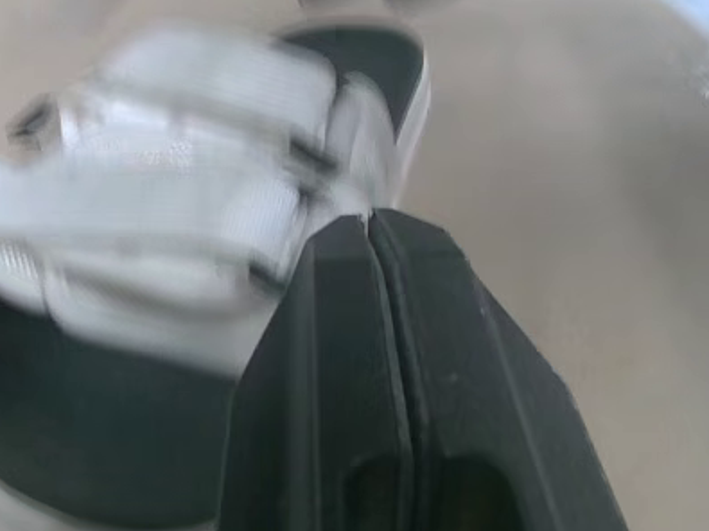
**which one closer to camera, the sandal seen at (183,228) or point (108,101)?**
sandal seen at (183,228)

**Please report the distance between the lens and point (474,304). I need it in m. Just the number.**
0.070

**which is deeper point (51,269) or point (702,95)**
point (702,95)

**Along the viewing direction, how far away is point (620,51) (m)? Just the number.**
0.354

**Compare point (88,264) with point (377,354): which one is closer to the camera?**
point (377,354)

**Calculate the distance from point (702,95) to point (108,101). I need it in m. Just the number.**
0.252

